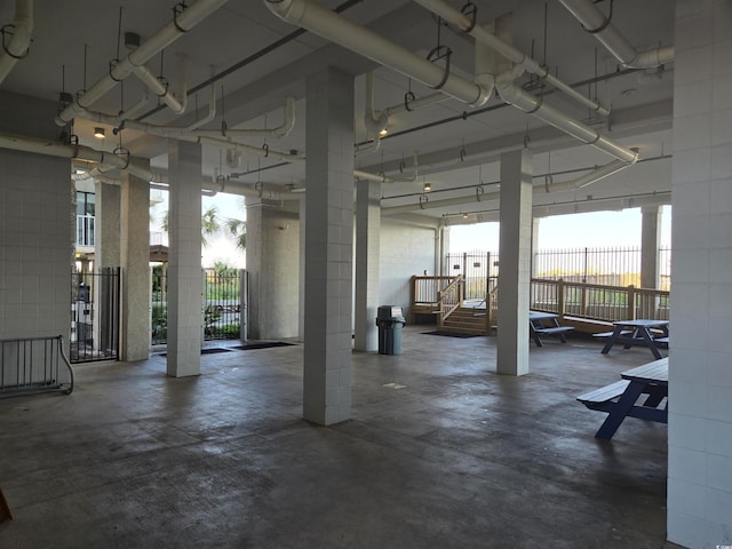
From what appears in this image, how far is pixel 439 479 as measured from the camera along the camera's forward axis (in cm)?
388

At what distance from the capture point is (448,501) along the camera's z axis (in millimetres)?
3494

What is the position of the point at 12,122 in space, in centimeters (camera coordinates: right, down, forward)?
(-510, -218, 703)

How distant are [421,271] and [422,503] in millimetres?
15625

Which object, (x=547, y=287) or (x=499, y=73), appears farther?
(x=547, y=287)

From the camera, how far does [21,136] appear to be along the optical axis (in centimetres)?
648

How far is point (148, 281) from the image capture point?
9609 millimetres

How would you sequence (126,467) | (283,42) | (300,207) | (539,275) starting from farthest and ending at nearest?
(539,275), (300,207), (283,42), (126,467)

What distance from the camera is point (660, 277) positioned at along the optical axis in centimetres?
1442

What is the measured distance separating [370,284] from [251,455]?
703 cm

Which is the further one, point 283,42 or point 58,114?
point 58,114

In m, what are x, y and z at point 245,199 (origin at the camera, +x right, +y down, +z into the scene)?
(-3.45, -2.14, 13.95)

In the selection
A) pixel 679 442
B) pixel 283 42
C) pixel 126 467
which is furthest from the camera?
pixel 283 42

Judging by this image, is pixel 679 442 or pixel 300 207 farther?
pixel 300 207

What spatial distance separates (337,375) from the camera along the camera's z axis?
215 inches

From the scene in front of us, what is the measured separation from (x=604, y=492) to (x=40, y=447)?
4919 millimetres

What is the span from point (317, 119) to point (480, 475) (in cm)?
397

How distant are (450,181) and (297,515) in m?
10.4

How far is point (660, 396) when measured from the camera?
548cm

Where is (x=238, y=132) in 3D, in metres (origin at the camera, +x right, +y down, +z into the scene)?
(-1.70, -1.89, 6.49)

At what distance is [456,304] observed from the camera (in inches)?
638

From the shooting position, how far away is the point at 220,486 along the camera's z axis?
12.2ft

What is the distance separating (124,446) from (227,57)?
4330 millimetres
